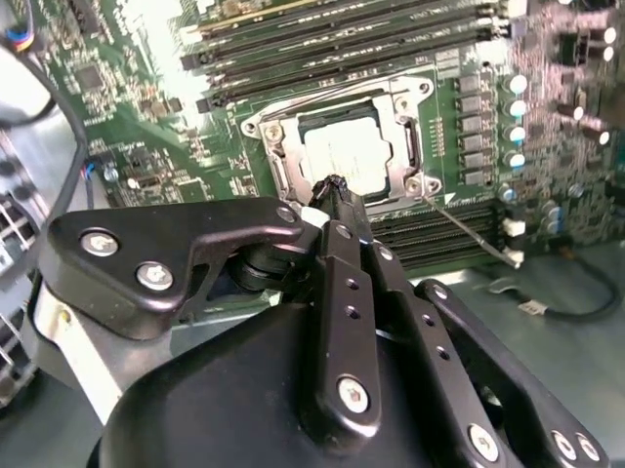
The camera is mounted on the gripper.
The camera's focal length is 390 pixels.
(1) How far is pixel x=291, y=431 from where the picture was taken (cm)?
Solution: approx. 6.3 centimetres
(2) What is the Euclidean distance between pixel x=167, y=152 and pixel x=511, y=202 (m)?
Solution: approx. 0.204 metres
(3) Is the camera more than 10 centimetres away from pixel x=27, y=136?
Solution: yes
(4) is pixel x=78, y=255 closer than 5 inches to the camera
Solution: yes
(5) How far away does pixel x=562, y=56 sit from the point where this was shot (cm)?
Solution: approx. 19.4 centimetres
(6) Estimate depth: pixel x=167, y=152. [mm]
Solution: approx. 221 millimetres
